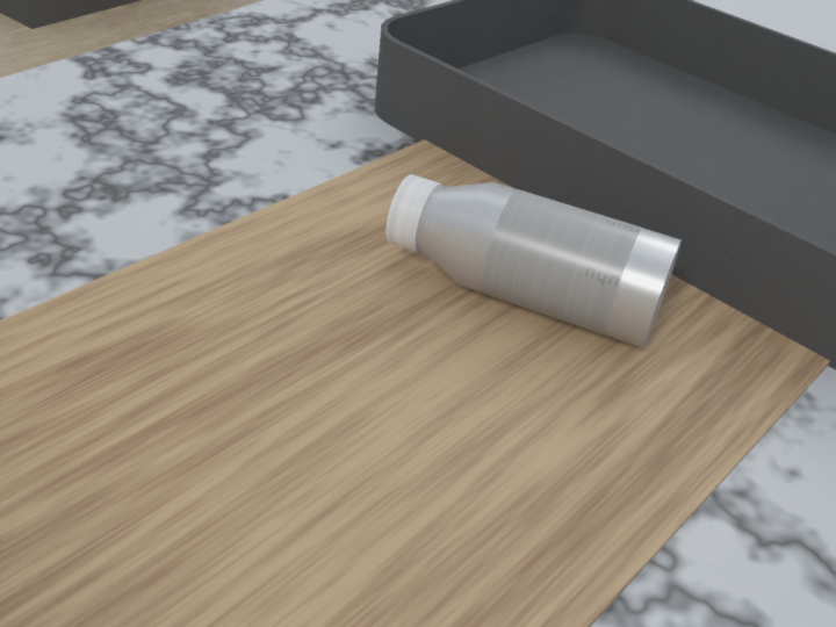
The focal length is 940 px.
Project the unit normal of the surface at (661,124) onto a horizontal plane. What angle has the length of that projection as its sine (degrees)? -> approximately 0 deg
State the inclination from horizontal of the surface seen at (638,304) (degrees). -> approximately 74 deg
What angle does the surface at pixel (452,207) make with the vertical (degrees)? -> approximately 50 deg
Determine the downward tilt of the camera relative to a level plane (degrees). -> approximately 38 deg
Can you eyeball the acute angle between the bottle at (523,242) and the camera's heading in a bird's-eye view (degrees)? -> approximately 71 deg
